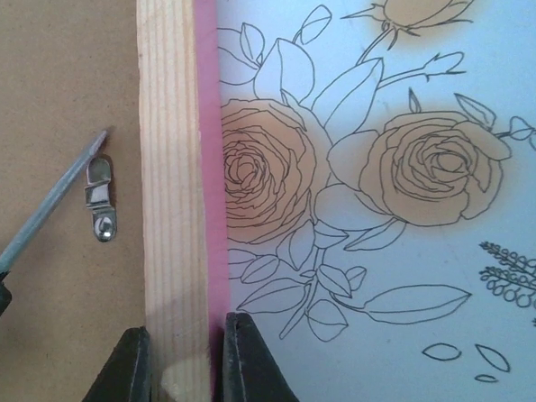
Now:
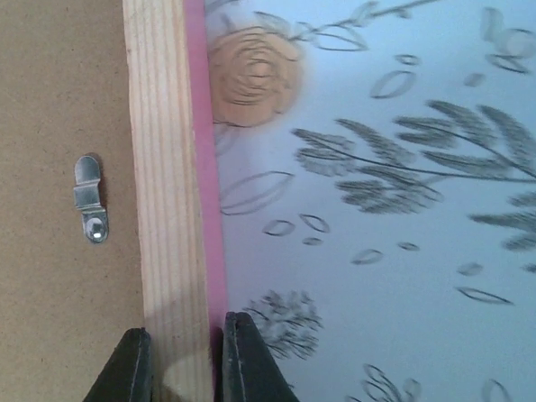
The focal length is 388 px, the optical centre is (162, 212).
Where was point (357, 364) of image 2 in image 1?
out of view
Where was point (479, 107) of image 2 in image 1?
out of view
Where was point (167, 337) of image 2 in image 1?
moved
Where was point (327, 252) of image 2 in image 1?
[505, 397]
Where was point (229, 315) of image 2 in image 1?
on the gripper
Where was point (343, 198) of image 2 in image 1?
out of view
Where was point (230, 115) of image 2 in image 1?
[399, 208]
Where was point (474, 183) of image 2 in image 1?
out of view
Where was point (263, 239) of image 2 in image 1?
[418, 359]
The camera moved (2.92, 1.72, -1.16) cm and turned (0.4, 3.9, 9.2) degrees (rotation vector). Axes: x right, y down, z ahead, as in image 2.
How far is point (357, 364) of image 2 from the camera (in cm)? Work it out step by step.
Same point in image 1: out of view, so can't triangulate
Depth by eye ≈ 9.2 cm
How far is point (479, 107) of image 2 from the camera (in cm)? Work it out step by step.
Same point in image 1: out of view, so can't triangulate
Depth by eye ≈ 8.3 cm
